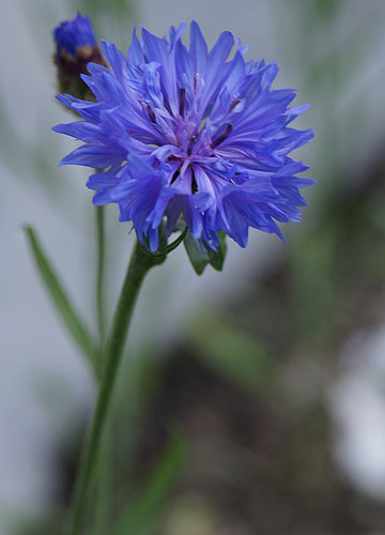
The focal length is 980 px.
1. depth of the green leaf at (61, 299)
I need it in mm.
169 mm
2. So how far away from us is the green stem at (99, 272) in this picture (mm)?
163 mm
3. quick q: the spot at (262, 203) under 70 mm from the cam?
no
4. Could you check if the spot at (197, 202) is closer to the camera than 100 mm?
no
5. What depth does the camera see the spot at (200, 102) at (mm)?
140 mm
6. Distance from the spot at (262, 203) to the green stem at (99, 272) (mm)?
40 mm
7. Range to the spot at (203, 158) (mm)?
135 mm
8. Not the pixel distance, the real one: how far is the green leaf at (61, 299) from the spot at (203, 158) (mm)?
46 mm
